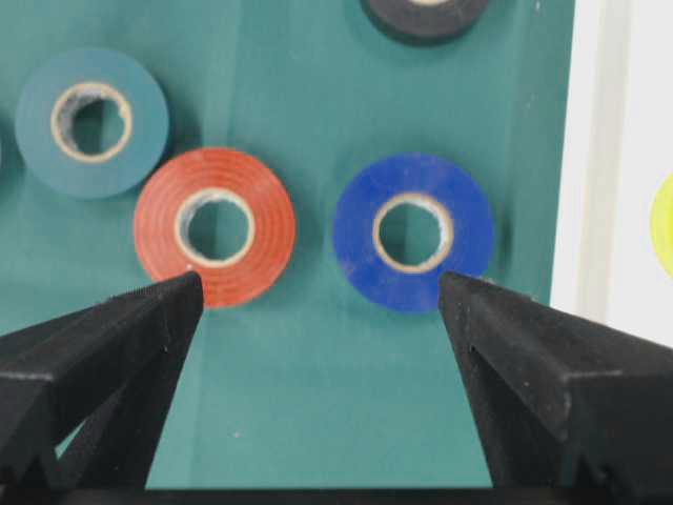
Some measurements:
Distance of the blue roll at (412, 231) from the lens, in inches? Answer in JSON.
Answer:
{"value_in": 12.9}
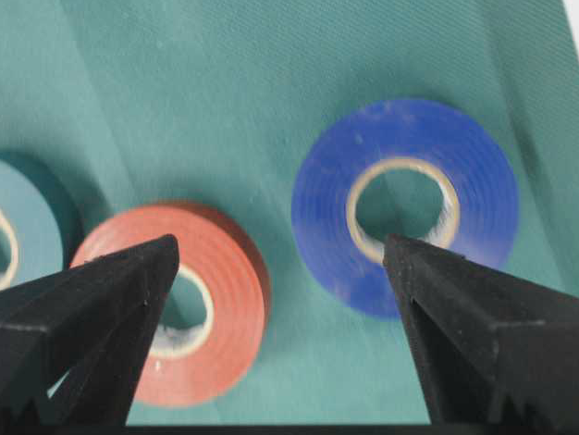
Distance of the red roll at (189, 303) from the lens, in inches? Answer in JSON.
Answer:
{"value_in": 9.1}
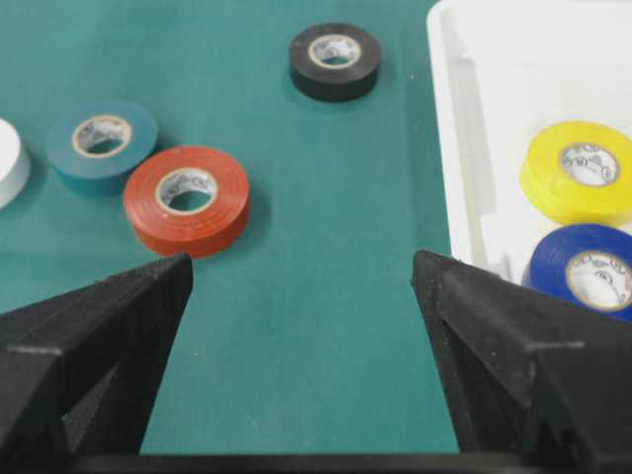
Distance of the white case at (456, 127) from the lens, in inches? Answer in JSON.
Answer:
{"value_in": 15.0}
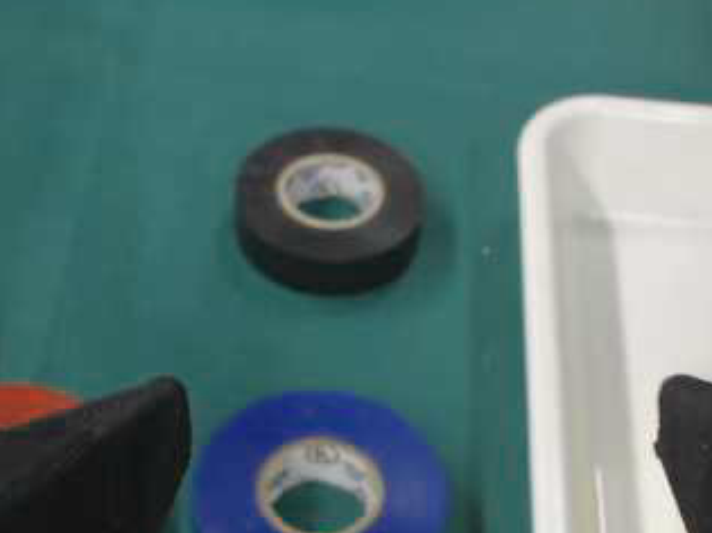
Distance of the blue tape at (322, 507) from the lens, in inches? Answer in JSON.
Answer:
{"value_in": 17.2}
